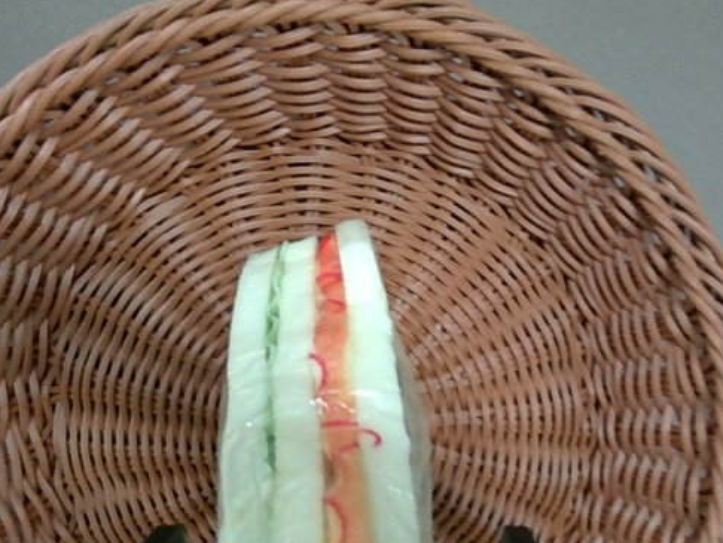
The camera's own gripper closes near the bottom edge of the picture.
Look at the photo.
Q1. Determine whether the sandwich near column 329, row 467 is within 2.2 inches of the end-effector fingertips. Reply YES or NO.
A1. YES.

